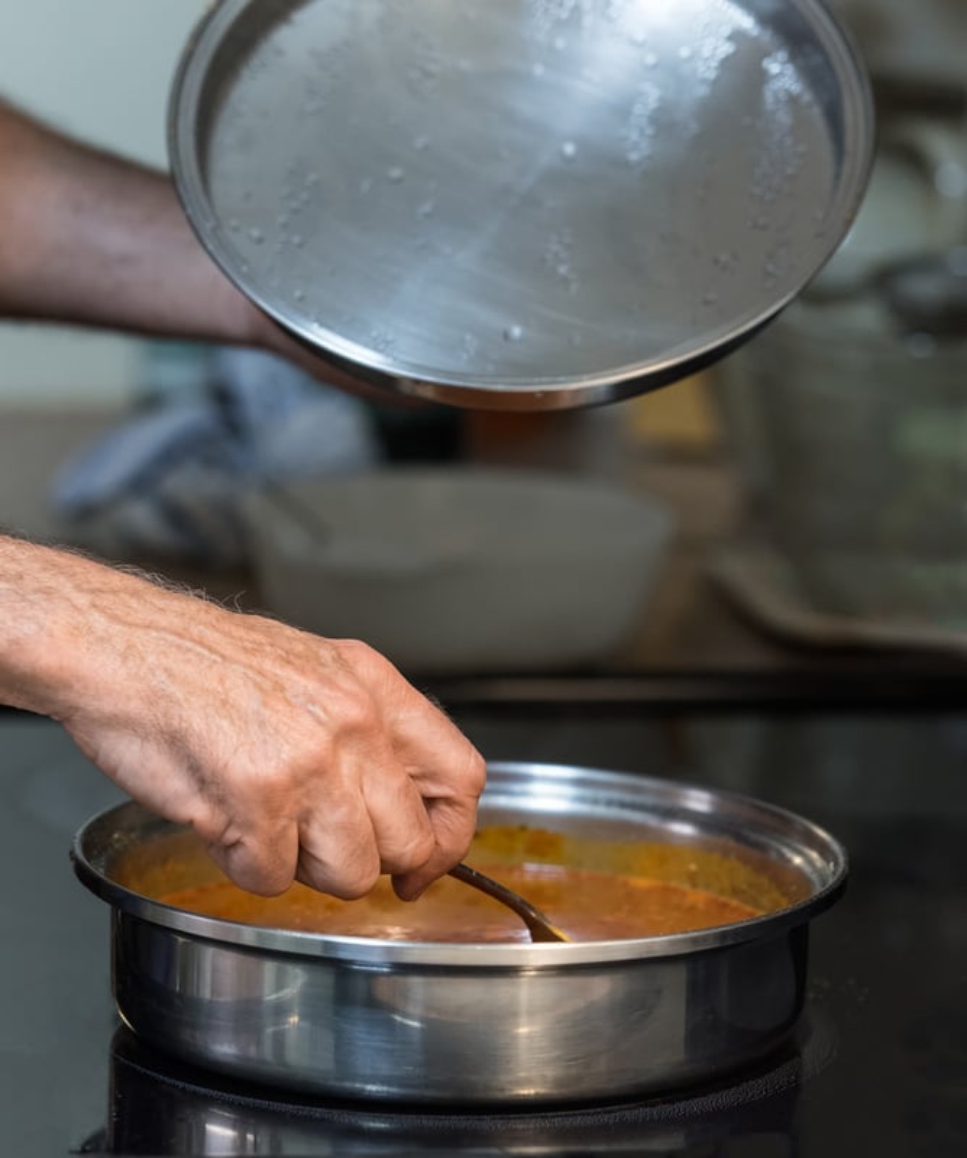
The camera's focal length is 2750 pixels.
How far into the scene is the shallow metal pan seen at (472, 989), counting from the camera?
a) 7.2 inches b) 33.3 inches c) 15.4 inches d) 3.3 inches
b
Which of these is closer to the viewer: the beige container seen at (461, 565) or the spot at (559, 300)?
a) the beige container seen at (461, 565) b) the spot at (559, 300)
b
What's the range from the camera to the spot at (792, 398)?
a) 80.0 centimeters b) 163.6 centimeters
b
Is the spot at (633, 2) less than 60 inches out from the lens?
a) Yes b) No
a
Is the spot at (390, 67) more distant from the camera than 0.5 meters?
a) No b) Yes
b
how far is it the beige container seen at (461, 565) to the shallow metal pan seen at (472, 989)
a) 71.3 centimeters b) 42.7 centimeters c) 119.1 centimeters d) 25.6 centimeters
a
